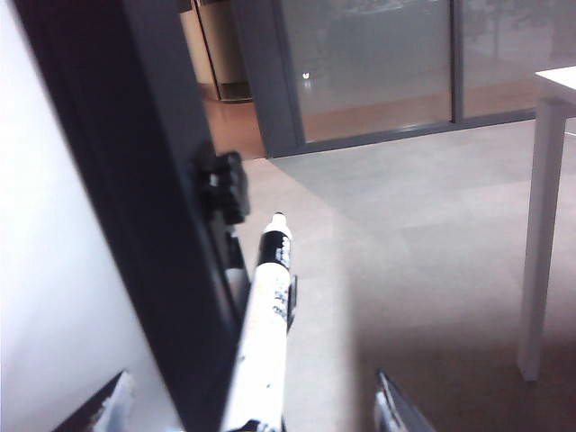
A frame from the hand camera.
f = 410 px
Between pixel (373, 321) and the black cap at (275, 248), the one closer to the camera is the black cap at (275, 248).
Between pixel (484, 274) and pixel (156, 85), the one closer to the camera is pixel (156, 85).
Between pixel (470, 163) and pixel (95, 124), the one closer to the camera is pixel (95, 124).
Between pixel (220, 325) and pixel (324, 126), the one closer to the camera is pixel (220, 325).
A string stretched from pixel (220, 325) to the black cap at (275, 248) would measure 0.04 metres.
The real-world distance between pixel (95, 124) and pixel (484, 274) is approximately 1.52 metres.
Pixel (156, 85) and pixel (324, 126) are 2.66 metres apart.
